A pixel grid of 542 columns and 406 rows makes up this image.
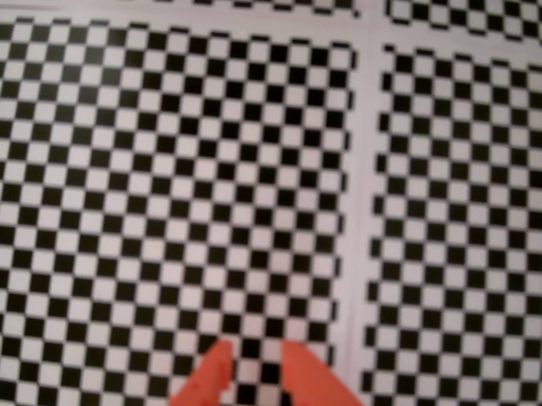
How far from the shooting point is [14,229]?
84mm

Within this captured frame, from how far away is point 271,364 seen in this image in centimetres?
8.4

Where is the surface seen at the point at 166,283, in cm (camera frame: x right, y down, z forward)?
(-2.9, 2.2, 8.4)

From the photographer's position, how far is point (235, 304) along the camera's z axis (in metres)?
0.084

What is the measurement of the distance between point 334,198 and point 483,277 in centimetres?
5.0

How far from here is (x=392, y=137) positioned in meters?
0.089

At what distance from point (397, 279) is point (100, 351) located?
0.286ft

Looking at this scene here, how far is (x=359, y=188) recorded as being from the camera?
8.8 cm

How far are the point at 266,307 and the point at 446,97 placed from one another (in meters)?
0.084

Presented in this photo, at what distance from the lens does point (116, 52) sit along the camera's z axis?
8.8 cm

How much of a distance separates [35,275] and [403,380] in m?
0.109

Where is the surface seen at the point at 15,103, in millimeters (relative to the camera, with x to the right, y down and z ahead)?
(-75, -31, 86)

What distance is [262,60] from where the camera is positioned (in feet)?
0.292

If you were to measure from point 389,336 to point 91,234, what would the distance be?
9.0 cm

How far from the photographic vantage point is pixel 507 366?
8.6cm

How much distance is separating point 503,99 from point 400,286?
0.067 metres

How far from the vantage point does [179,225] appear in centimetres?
8.5

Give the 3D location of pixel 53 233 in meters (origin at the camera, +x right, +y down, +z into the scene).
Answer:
(-0.061, 0.008, 0.084)
